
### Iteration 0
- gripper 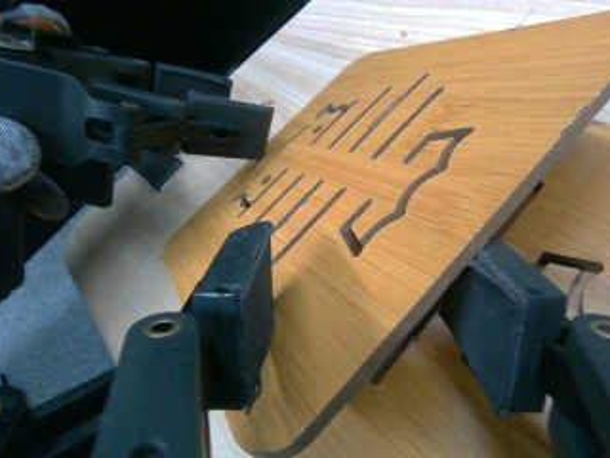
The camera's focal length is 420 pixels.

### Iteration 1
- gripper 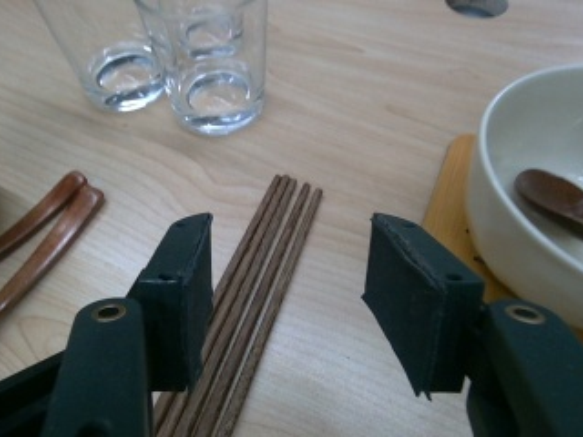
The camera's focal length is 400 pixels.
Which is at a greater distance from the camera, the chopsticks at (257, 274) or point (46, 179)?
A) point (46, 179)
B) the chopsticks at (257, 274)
A)
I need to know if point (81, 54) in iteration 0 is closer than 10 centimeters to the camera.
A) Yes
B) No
B)
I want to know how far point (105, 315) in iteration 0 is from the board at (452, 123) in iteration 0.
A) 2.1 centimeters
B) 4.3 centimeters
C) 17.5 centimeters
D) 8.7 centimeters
C)
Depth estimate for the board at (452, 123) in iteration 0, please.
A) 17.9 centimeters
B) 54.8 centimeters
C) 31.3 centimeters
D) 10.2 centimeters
D)
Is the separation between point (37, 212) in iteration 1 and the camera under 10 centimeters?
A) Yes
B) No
B)
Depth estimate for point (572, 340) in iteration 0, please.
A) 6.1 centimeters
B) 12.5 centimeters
A)
